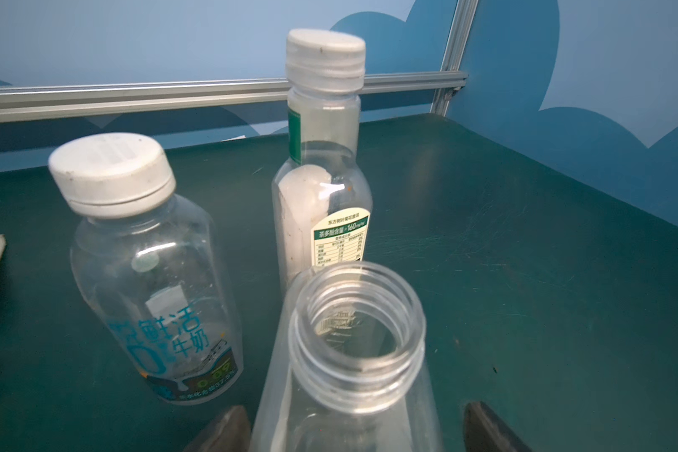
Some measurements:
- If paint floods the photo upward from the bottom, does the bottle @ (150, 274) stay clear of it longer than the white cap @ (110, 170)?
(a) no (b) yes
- a
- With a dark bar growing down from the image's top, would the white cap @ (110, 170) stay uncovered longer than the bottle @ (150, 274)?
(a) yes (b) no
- b
